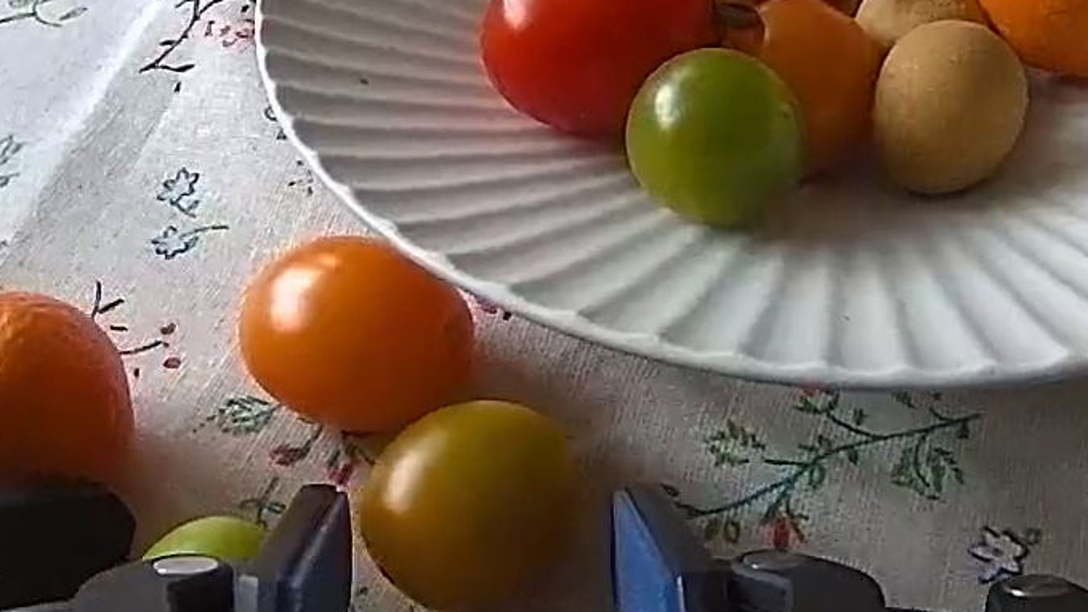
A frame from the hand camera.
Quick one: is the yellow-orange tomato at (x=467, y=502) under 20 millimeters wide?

No

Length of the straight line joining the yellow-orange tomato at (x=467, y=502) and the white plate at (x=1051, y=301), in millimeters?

83 millimeters

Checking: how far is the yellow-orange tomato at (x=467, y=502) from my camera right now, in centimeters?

15.4 centimeters

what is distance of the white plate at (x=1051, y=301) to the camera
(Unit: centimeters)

14.7 centimeters

